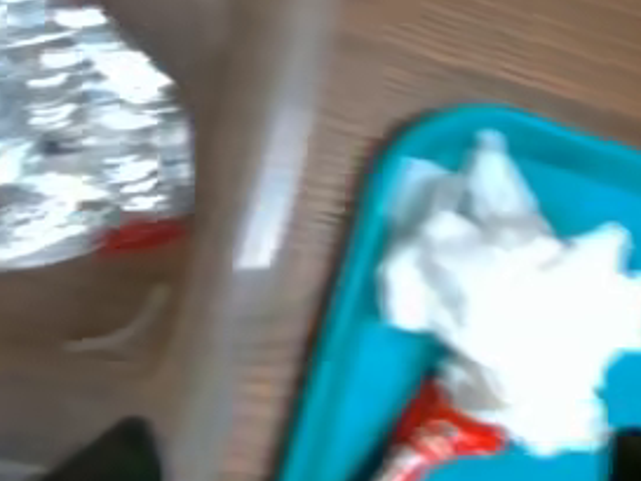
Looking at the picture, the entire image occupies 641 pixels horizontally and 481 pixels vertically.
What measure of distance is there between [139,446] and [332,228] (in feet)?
0.676

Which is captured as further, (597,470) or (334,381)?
(597,470)

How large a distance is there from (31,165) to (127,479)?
0.616 ft

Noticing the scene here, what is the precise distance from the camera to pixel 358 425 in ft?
0.967

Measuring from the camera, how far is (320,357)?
28.4 cm

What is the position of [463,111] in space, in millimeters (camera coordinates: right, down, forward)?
(55, -49, 286)

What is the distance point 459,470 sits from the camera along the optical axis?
303 mm

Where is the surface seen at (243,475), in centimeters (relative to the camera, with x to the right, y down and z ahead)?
(-2.8, 8.6, 29.2)

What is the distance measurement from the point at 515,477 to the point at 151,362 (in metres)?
0.149

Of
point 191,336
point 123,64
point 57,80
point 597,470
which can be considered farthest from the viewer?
point 597,470

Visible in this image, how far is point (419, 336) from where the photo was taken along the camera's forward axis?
298 mm

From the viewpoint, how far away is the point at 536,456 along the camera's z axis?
0.308m

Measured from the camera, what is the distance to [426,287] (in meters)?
0.268

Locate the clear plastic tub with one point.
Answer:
(266, 113)

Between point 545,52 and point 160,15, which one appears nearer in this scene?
point 160,15

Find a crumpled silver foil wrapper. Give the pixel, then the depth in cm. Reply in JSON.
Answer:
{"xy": [19, 146], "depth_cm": 25.2}

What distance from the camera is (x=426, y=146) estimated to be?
0.936ft

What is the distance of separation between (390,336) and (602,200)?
10.5cm

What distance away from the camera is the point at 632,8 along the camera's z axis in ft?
1.020
